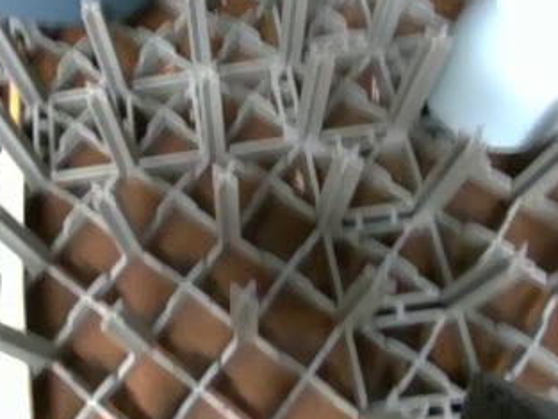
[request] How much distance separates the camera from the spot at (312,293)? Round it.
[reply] 0.31 metres.
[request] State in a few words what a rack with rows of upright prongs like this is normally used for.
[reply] Holding dishes upright
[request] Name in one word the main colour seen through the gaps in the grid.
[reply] Brown
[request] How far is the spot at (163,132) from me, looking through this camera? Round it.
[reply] 0.34 metres.
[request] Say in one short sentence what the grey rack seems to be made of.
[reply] The grey rack seems to be made of plastic.
